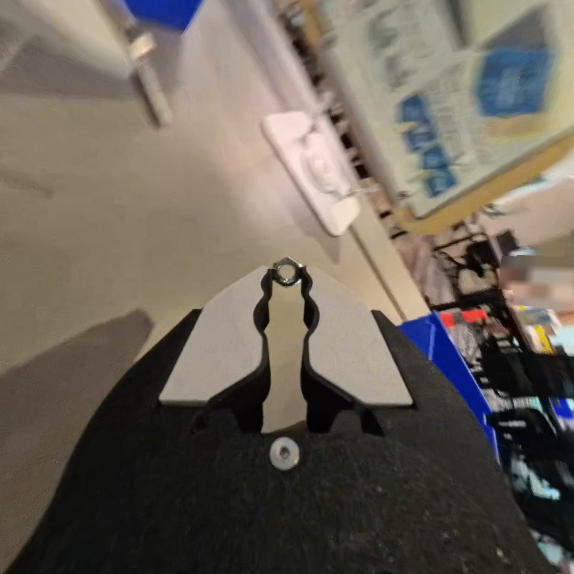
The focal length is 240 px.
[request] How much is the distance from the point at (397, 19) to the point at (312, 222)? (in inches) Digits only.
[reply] 9.6
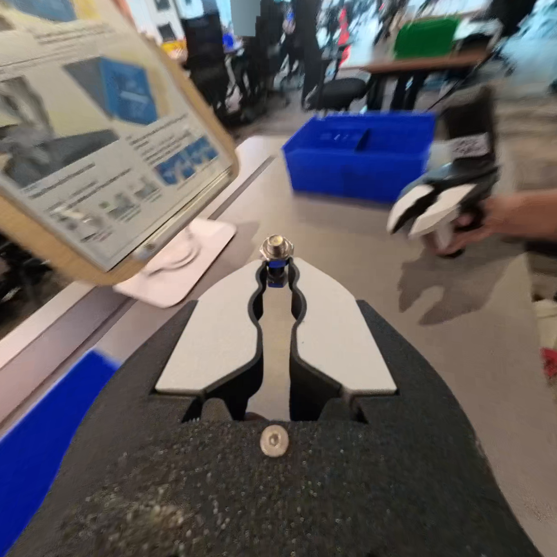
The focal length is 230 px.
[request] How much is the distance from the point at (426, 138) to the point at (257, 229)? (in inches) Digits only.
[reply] 17.8
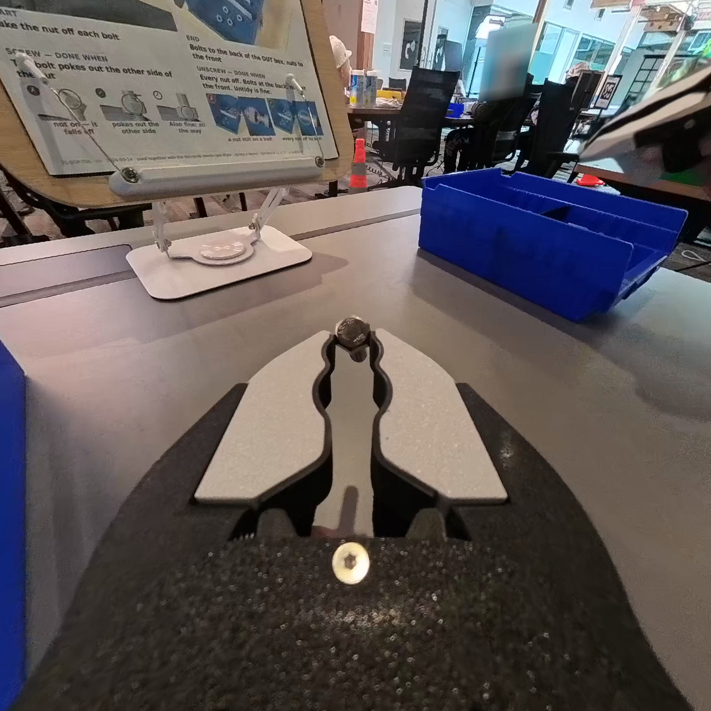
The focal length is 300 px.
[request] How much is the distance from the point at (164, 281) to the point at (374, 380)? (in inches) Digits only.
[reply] 15.0
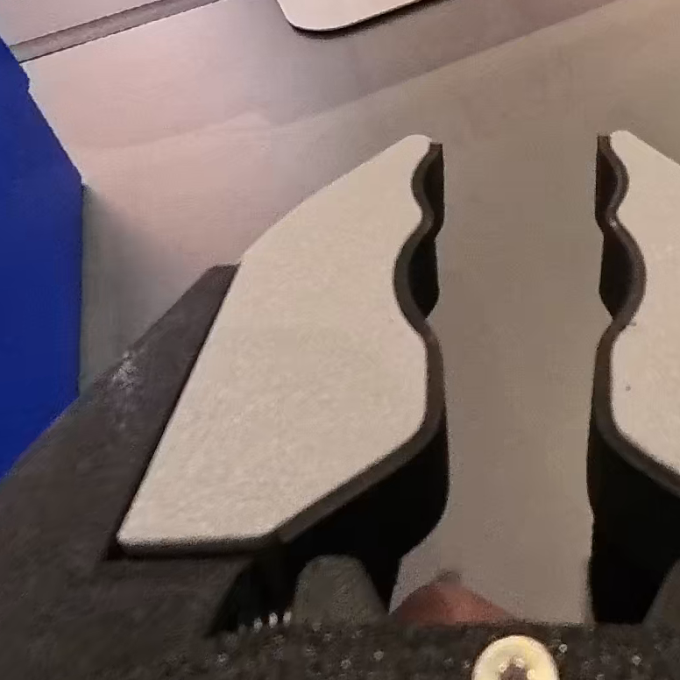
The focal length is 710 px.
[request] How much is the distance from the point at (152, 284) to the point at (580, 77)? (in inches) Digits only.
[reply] 7.9
